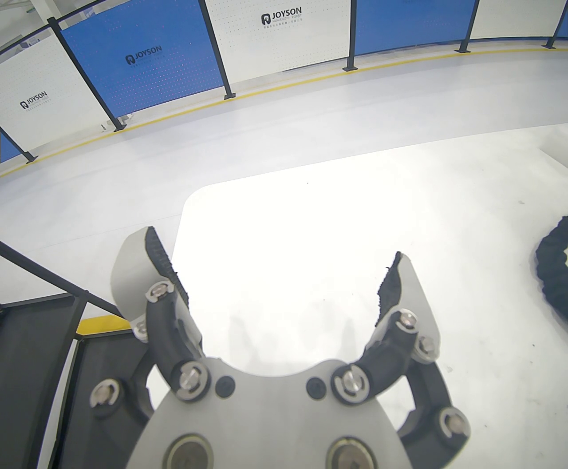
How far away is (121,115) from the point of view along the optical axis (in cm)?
229.7

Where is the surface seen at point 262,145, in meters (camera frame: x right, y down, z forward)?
(-0.071, -0.728, 1.658)

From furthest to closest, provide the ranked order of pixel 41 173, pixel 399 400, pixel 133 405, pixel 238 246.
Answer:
1. pixel 41 173
2. pixel 238 246
3. pixel 399 400
4. pixel 133 405

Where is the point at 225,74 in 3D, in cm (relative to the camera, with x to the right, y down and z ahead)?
(-48.4, -173.0, 216.6)

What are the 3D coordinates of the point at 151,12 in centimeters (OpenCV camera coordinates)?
(-105.8, -198.4, 167.3)

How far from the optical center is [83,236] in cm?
138.2

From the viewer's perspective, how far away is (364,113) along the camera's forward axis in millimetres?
1697

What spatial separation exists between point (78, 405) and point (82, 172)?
2.103 metres

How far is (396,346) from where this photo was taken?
0.232ft

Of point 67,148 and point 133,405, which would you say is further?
point 67,148

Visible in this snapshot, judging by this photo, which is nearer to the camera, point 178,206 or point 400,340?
point 400,340

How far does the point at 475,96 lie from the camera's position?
5.308ft

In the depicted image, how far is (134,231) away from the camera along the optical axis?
1.329m

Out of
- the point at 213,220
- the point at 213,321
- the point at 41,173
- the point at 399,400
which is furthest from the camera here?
the point at 41,173

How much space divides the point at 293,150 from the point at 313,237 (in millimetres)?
1412

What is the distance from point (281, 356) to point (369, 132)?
1753 mm

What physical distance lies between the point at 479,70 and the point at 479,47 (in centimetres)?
86.2

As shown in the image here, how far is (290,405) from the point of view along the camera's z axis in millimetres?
54

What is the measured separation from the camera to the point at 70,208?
1609 millimetres

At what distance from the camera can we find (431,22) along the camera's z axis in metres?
2.034

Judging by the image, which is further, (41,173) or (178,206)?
(41,173)

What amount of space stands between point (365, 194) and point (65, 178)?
274.4 cm

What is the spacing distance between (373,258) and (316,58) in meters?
2.762
